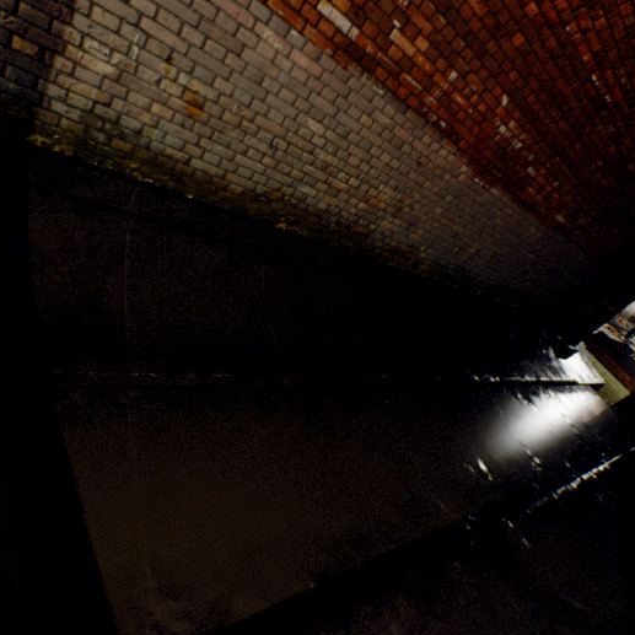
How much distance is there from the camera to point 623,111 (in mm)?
4259

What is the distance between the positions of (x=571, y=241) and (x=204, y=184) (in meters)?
6.52

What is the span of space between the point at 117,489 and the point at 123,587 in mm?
477

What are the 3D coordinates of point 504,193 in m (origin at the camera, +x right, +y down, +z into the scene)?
(2.52, -1.67, 5.06)

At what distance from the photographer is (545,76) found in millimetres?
3717

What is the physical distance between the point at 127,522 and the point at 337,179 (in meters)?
3.26

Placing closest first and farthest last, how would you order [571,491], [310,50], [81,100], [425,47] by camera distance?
[81,100], [310,50], [425,47], [571,491]

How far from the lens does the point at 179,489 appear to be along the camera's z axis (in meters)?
2.45

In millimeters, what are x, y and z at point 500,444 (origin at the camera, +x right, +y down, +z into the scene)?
(2413, 1650, 5062)

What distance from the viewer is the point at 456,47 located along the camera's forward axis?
325 cm

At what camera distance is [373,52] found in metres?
3.08

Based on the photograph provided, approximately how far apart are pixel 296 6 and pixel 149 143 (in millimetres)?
1452

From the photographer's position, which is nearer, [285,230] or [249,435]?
[249,435]

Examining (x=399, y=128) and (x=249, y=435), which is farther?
(x=399, y=128)

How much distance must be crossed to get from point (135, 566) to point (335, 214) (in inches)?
135

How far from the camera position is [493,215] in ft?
17.5

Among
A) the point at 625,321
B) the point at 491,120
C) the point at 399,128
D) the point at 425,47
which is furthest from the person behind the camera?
the point at 625,321

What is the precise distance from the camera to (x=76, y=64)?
254 centimetres

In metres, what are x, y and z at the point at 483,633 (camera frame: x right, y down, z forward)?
(1.14, 2.15, 2.69)

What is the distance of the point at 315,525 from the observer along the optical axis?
109 inches

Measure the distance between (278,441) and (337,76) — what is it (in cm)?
296

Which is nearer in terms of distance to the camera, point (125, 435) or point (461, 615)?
point (125, 435)

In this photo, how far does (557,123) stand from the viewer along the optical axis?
4313 millimetres
